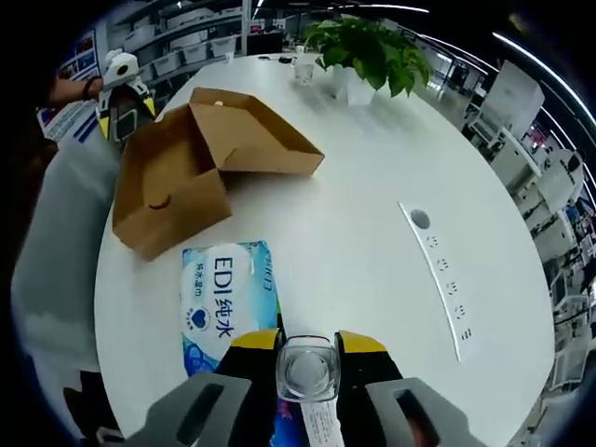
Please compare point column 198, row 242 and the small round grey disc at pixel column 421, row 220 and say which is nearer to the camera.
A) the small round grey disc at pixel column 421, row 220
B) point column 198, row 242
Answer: B) point column 198, row 242
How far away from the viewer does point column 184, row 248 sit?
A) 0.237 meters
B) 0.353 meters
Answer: A) 0.237 meters
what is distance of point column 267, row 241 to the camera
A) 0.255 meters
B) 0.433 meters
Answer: A) 0.255 meters
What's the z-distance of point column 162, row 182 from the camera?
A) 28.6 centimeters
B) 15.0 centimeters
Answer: A) 28.6 centimeters
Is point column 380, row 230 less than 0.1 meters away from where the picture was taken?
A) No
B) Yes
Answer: A) No
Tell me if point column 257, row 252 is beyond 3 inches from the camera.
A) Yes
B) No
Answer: A) Yes
